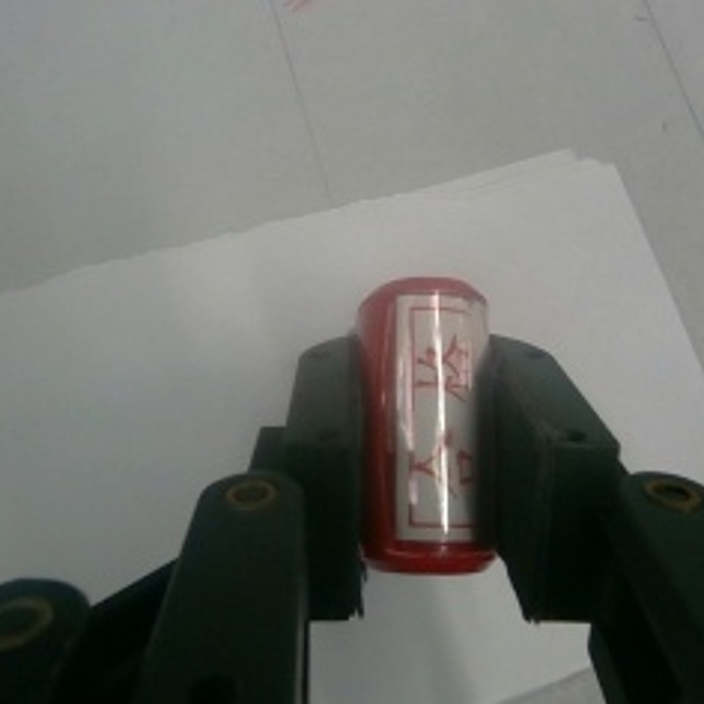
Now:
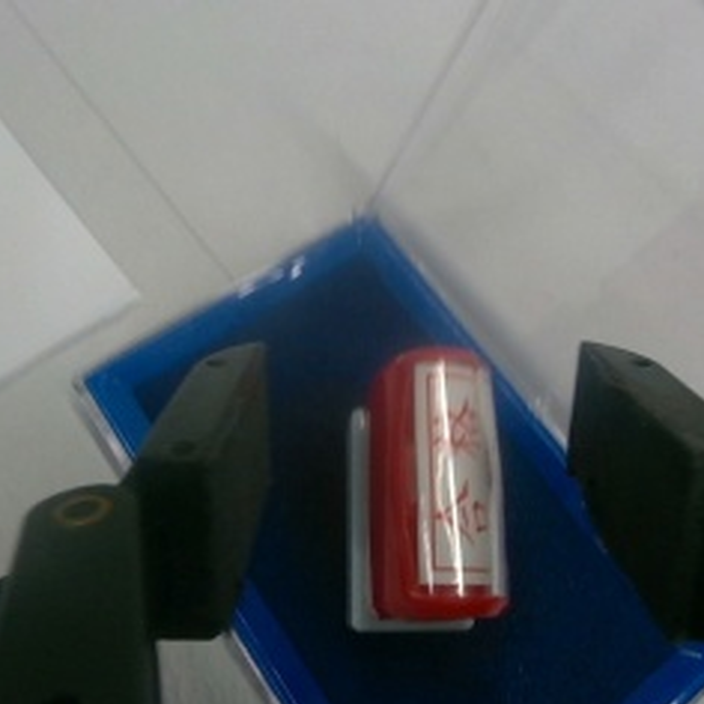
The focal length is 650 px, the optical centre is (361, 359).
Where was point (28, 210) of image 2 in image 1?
[672, 415]
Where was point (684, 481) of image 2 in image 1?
on the gripper
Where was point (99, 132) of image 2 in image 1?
out of view
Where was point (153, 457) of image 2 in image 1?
on the gripper
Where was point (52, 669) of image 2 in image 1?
on the gripper
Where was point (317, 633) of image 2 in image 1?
out of view
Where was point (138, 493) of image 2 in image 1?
on the gripper
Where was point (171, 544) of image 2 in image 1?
on the gripper
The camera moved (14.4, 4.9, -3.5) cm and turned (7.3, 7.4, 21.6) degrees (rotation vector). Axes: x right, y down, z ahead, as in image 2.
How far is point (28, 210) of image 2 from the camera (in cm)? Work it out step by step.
Same point in image 1: (672, 415)
Lens distortion: small
With the camera's turn undone = (672, 415) rotated by (-7.3, -7.4, -21.6) degrees = (592, 394)
Disparity in x = 592 - 28 = 564 px
Pixels from centre = 592 - 361 = 231 px
Depth = (focal length × move right - pixels from centre × move ahead) / disparity = (650 × 14.4 - 231 × (-3.5)) / 564 = (9360 - (-808.5)) / 564 = 10168.5 / 564 = 18.0 cm
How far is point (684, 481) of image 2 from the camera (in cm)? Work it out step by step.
Same point in image 1: it moves with the camera, so can't triangulate
Depth ≈ 7.3 cm
